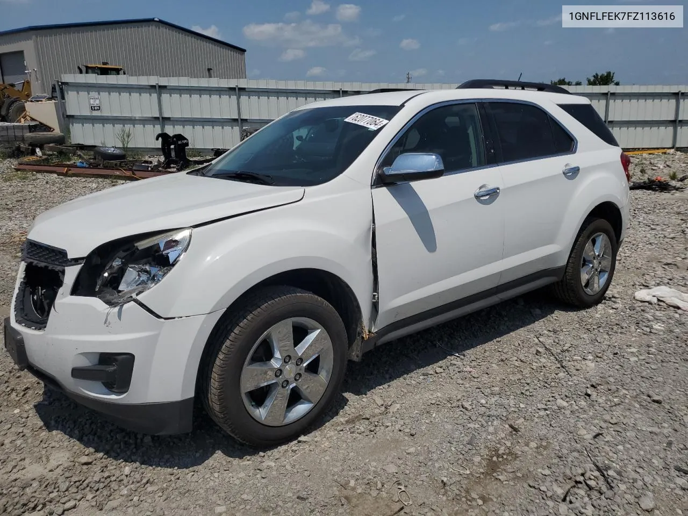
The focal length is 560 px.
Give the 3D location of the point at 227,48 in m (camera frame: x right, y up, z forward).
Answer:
(-8.57, 15.35, 41.00)

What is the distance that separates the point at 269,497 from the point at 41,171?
11291 millimetres

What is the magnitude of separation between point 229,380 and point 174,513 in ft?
2.00

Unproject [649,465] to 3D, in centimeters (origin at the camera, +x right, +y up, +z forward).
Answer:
(149, -101, 273)

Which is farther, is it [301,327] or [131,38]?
[131,38]

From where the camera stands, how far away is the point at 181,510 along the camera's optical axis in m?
2.48

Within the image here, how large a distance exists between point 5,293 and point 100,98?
12576mm

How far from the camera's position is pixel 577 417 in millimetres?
3156

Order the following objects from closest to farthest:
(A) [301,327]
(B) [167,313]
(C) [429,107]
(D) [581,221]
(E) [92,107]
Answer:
(B) [167,313], (A) [301,327], (C) [429,107], (D) [581,221], (E) [92,107]

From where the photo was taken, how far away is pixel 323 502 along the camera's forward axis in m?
2.52

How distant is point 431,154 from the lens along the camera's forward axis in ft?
10.00

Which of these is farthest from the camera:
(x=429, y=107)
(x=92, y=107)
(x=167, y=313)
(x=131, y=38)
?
(x=131, y=38)

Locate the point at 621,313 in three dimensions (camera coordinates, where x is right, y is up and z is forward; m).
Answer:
(2.33, -0.46, 4.70)

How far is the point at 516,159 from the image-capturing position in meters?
3.94

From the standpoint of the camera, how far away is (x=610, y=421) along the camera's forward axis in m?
3.10

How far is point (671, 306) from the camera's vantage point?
15.7 ft

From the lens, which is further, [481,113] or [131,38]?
[131,38]

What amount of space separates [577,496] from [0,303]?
4.57m

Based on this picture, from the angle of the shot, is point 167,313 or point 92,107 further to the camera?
point 92,107

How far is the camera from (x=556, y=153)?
4.24 m

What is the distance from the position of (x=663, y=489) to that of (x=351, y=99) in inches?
115

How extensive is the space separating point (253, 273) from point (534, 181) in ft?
7.55

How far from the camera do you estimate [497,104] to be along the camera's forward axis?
3.98 m
